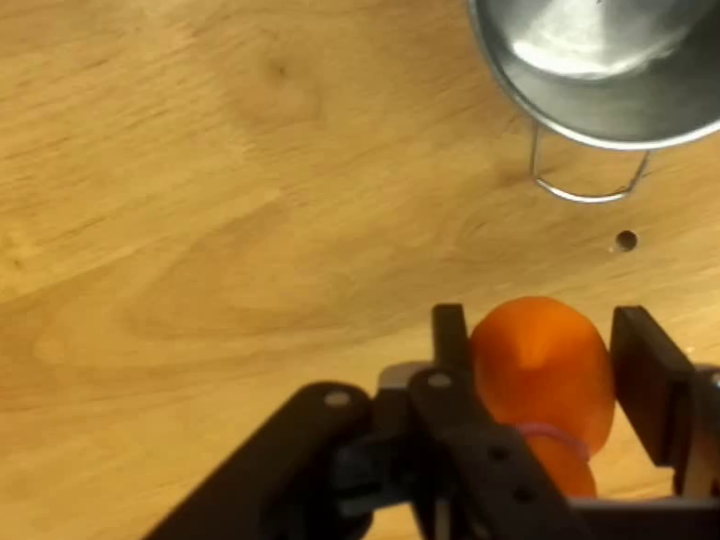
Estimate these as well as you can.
depth reading for point (384, 191) (m): 0.268
the pot located at (658, 121) camera depth (m): 0.189
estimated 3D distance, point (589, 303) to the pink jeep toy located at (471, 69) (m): Not visible.
which nearer the orange toy located at (545, 373) or point (127, 368): orange toy located at (545, 373)
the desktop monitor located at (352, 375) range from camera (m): Not visible.
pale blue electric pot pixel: Not in frame.
table visible: Yep.
